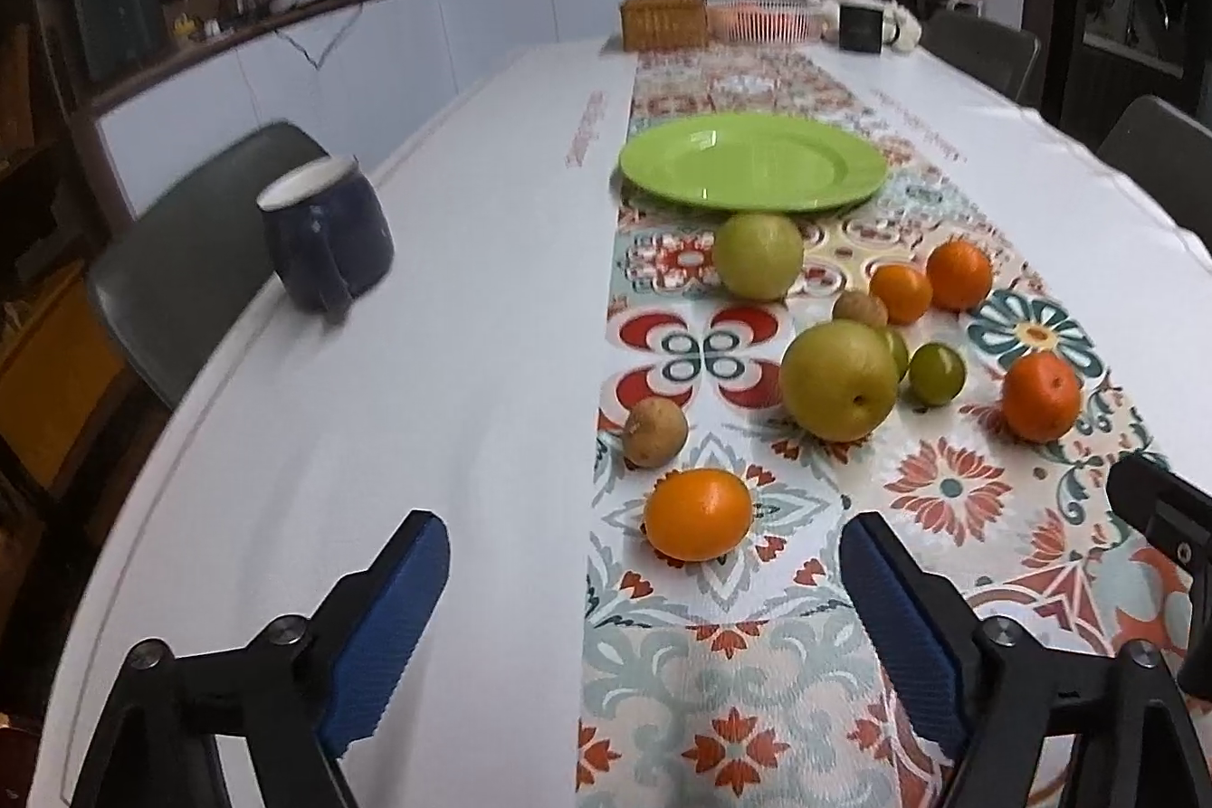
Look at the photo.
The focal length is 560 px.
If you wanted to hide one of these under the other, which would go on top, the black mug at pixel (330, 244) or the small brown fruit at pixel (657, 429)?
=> The black mug
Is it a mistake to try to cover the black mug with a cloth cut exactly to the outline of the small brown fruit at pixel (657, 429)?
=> Yes
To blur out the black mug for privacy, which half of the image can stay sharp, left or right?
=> Right
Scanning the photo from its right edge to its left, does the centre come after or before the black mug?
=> Before
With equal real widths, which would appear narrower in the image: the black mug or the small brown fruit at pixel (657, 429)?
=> The black mug
